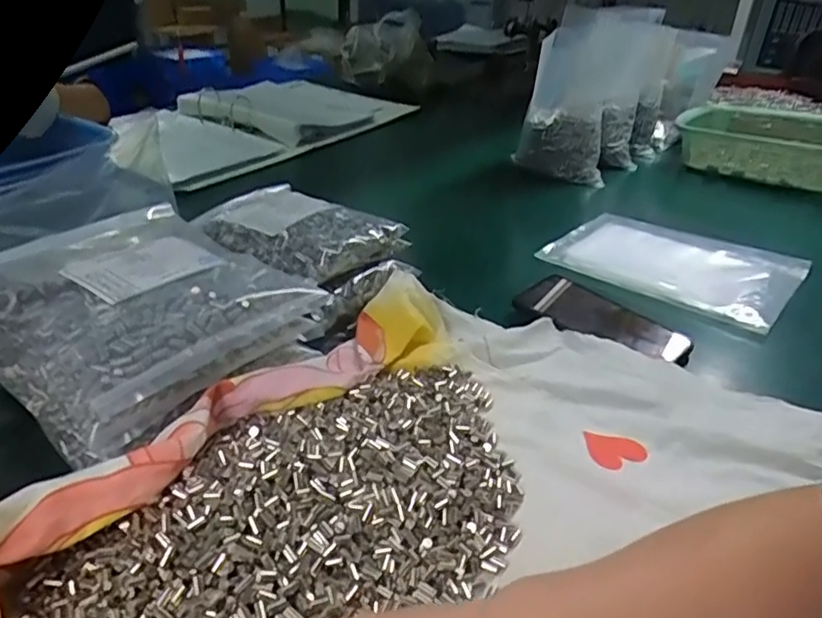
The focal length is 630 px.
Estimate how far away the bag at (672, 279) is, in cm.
73.3
